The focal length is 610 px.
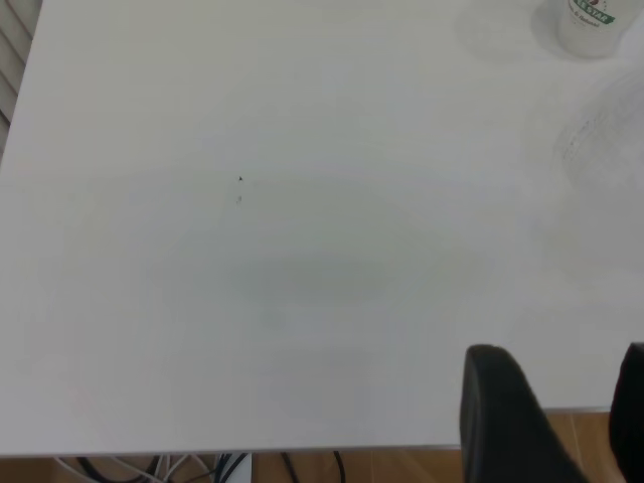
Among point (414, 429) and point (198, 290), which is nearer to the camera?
point (414, 429)

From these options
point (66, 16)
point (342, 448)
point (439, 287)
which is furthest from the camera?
point (66, 16)

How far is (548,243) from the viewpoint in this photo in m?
0.527

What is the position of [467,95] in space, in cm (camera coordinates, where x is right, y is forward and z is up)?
(13.3, 59.7, 14.8)

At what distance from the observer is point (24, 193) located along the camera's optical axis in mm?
553

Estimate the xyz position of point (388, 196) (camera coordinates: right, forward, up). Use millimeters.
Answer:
(54, 549, 47)

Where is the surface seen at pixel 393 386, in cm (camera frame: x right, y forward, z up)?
(5.0, 47.6, -10.7)

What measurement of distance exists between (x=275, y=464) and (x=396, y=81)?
610 mm

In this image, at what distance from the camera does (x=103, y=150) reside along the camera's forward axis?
572 mm

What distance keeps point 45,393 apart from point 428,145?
15.12 inches

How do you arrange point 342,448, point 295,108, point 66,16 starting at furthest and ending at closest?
point 66,16, point 295,108, point 342,448

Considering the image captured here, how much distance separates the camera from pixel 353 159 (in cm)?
56.6

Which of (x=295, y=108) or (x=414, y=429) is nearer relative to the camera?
(x=414, y=429)

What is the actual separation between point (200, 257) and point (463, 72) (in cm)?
31.2

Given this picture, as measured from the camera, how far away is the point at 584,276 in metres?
0.514

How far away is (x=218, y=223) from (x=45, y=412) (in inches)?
7.84

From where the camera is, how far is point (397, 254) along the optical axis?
0.525m

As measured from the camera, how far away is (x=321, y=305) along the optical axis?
505 millimetres

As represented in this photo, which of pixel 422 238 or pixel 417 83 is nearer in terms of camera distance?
pixel 422 238

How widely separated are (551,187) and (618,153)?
0.243 ft

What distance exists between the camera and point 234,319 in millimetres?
501

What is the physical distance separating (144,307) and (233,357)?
87mm

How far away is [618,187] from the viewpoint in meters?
0.550
